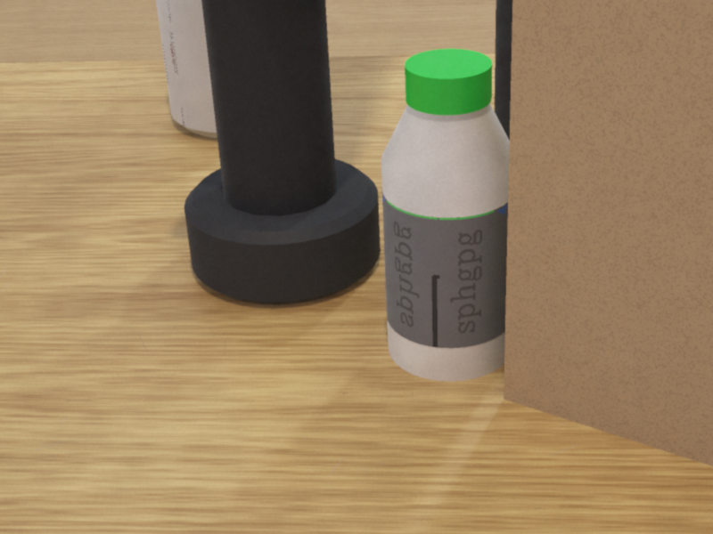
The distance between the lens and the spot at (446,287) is 41.2 centimetres.
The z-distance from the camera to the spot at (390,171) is 40.3 centimetres.
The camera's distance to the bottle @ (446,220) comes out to 39.8 centimetres.
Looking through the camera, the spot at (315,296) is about 48.2 centimetres away.
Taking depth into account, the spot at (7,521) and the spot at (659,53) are 25.1 centimetres apart.
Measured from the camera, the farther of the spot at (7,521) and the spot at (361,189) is the spot at (361,189).
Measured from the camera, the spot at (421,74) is 38.7 centimetres away.
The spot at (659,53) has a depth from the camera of 33.0 centimetres.
